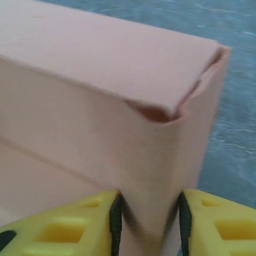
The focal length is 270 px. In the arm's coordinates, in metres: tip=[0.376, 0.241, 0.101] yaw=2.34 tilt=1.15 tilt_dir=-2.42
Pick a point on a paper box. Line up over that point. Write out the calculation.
Paper box: pixel (64, 47)
Where the gripper would land: (150, 201)
Gap right in the picture ≈ -0.033 m
Gap up in the picture ≈ 0.040 m
Picture right, in the arm's axes = (cos(yaw), sin(yaw)) = (cos(2.34), sin(2.34)) = (-0.696, 0.718)
Picture up, in the arm's axes = (-sin(yaw), cos(yaw)) = (-0.718, -0.696)
Move = gap right * picture right + gap up * picture up = -0.033 * (-0.696, 0.718) + 0.040 * (-0.718, -0.696) = (-0.006, -0.052) m
New position = tip + move = (0.376, 0.241) + (-0.006, -0.052) = (0.370, 0.189) m
Length of the move = sqrt((-0.006)^2 + (-0.052)^2) = 0.052 m
Already lined up (within 0.02 m)? 0.052 >= 0.02, so no
